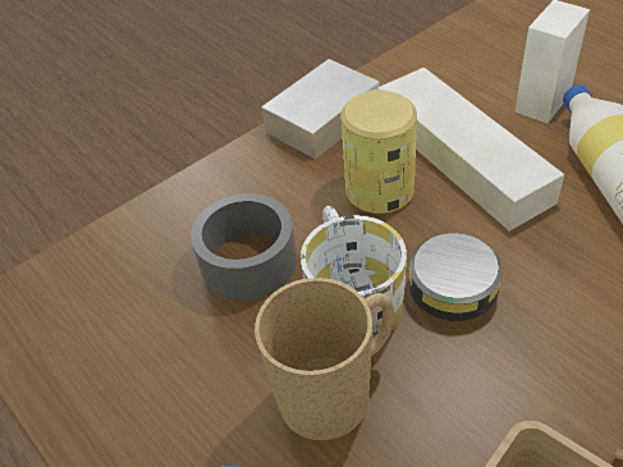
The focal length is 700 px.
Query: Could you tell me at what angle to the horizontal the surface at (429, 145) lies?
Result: 90°
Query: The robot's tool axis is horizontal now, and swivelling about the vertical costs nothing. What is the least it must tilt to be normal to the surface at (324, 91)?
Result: 90°
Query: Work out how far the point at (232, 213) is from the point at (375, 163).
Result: 15.1 cm
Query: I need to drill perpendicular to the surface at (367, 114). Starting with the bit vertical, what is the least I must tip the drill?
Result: 0°
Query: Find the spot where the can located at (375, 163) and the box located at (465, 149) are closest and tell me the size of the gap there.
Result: 3.6 cm
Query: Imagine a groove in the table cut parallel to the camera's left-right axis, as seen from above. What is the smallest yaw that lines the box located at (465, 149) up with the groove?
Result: 58°
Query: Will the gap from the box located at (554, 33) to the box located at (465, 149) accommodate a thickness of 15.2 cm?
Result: No
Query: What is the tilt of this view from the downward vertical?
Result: 43°
